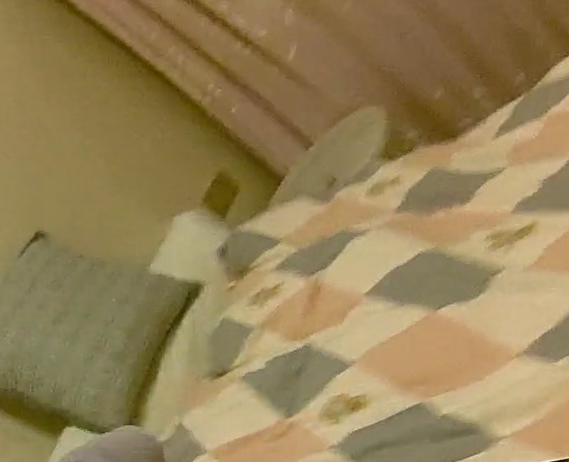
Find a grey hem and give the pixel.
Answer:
(117, 455)

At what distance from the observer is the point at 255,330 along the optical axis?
108.6 centimetres

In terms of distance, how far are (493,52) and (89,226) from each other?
120.1cm

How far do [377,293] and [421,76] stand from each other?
1.027 meters

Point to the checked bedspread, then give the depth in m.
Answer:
(526, 293), 0.773 m

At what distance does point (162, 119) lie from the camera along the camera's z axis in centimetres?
187.7

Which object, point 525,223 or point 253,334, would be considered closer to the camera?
point 525,223

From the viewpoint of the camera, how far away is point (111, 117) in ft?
5.718

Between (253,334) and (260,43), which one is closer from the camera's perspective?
(253,334)

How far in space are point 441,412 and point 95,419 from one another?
2.117 ft

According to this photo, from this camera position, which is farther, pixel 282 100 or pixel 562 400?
pixel 282 100

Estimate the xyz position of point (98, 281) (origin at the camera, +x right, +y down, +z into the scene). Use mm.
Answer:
(-383, 101, 1250)

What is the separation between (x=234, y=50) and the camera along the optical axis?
5.943 ft

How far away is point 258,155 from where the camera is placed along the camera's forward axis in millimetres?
2014

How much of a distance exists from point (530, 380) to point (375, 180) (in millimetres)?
616

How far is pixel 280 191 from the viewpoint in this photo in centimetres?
194.7

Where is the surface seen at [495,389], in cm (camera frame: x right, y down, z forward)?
(25.8, 17.5, 70.3)

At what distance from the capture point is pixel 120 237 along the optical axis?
61.01 inches

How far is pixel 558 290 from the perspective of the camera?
0.735m
